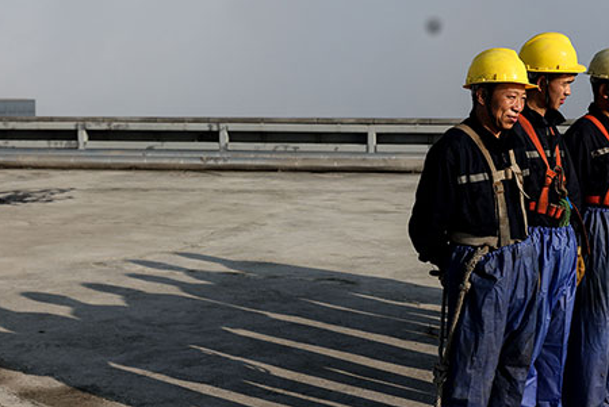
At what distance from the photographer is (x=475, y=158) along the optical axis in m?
4.45

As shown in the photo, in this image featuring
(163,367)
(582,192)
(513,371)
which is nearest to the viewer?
(513,371)

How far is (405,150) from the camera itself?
19.8 meters

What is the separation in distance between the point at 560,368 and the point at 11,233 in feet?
27.5

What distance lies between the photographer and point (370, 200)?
15.5 metres

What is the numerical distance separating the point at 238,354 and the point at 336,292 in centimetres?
212

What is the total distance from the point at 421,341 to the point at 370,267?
2694 mm

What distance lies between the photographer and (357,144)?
65.9ft

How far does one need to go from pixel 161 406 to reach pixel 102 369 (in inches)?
34.3

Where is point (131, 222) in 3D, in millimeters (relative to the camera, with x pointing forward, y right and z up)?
(12819, -2301, -253)

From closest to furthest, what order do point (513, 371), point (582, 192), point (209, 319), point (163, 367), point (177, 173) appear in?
point (513, 371) → point (582, 192) → point (163, 367) → point (209, 319) → point (177, 173)

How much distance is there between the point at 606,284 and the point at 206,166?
1553 cm

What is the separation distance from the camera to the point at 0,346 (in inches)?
278

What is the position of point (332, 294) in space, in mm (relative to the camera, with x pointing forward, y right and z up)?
(8773, 254, -830)

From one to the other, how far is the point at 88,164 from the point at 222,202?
20.9 ft

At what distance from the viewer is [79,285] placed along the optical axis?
353 inches

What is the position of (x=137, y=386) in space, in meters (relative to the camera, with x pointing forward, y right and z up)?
(6.20, -1.08, -1.18)

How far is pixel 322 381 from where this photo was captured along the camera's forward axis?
6.33m

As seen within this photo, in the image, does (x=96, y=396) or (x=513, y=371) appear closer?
(x=513, y=371)

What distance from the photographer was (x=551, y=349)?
505cm

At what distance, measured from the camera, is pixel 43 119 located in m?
20.7

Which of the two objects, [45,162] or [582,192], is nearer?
[582,192]

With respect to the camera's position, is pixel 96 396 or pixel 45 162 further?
pixel 45 162
